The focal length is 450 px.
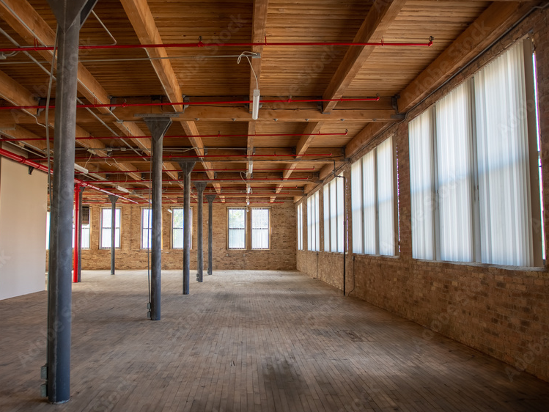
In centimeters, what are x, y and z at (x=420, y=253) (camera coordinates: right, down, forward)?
(260, 85, 822)

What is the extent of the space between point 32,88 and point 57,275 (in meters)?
5.74

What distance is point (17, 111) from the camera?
9173 mm

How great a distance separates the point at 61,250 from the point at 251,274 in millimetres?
17669

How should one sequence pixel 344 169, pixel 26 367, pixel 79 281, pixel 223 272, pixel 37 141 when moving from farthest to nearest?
pixel 223 272
pixel 79 281
pixel 344 169
pixel 37 141
pixel 26 367

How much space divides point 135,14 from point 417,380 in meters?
5.02

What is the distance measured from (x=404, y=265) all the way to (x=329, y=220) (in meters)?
7.65

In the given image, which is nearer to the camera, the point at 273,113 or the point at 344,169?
the point at 273,113

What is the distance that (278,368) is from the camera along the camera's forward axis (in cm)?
523

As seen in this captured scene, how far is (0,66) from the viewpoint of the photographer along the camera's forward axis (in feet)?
23.3

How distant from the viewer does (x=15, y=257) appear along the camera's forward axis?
479 inches

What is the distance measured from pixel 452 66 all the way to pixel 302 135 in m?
5.21

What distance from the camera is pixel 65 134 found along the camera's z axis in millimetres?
4175

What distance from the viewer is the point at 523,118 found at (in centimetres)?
524

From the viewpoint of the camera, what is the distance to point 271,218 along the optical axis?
25808mm

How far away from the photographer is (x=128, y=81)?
775 centimetres

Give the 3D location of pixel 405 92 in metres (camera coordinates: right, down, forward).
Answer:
(2.46, -2.15, 8.63)

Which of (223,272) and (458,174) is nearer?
(458,174)

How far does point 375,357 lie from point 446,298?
1.94 meters

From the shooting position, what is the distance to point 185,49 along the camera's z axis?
6531mm

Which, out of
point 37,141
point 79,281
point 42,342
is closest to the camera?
point 42,342

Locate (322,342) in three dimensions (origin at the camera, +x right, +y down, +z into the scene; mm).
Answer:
(699, 1997, 6615)

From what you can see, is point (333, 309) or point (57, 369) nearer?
point (57, 369)
